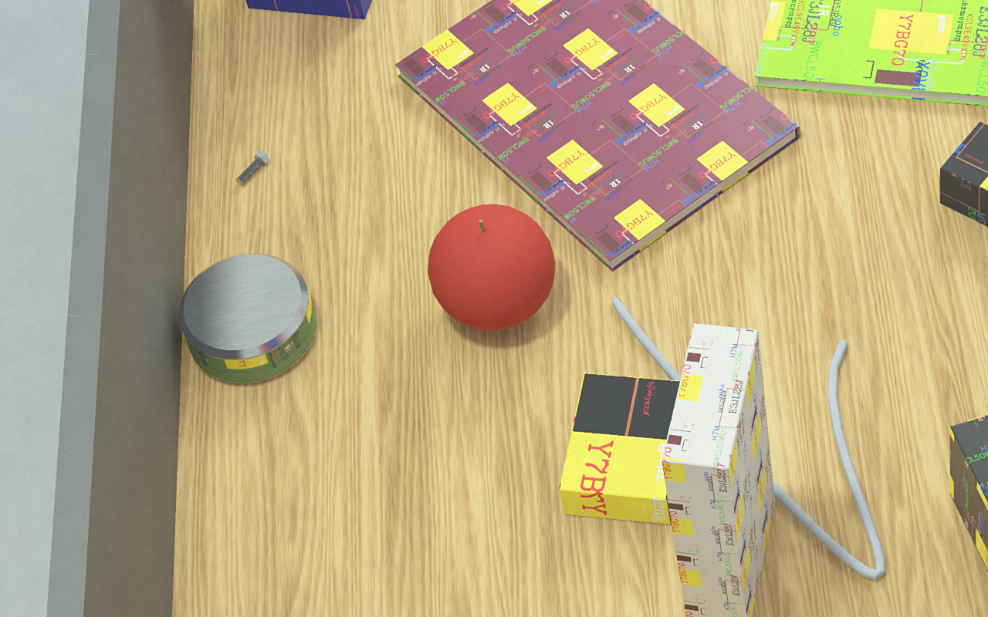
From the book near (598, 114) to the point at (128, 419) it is 0.4 m.
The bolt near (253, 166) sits 1.8 m from the camera.
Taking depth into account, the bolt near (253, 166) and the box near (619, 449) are 0.4 m apart.
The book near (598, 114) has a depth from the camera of 1.8 m.
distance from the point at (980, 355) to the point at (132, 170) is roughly 0.5 m
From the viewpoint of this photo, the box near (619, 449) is 1.6 m away.
